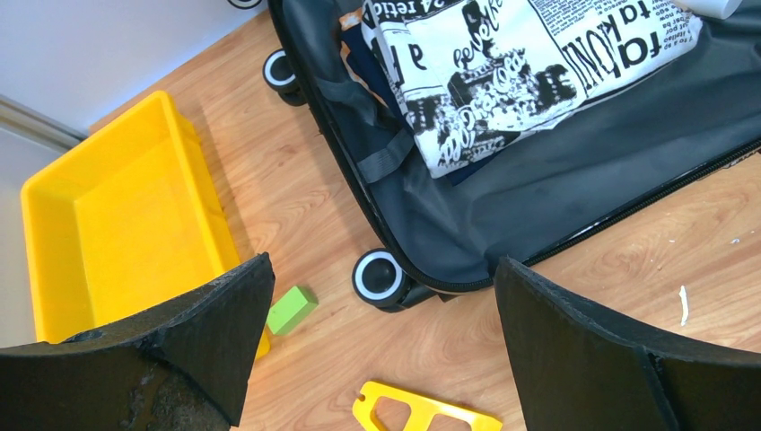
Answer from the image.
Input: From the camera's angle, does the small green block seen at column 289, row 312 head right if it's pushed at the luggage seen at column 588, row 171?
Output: yes
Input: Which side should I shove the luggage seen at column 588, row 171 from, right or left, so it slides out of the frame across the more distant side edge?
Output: right
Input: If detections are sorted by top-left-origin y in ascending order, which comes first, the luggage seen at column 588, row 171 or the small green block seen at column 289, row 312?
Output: the luggage
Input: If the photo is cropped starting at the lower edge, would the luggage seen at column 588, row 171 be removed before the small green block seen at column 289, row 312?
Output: no
